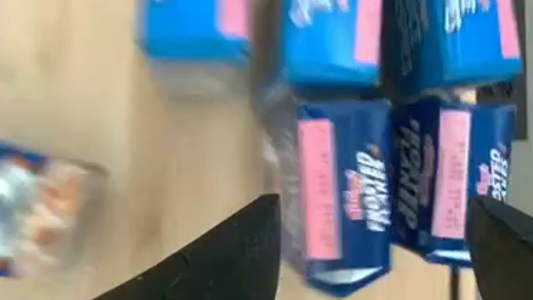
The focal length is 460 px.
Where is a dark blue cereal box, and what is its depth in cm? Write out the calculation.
Position in the image: (330, 135)
Opposite edges: (328, 102), (328, 293)
Size in pixels = 293 - 102 = 191 px
Physical size: about 7.9 cm
Distance from the camera = focal length * physical size / size in pixels = 460 * 7.9 / 191 = 19.0 cm
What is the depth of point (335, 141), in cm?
18.9
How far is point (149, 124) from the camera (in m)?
0.332
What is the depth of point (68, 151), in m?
0.317
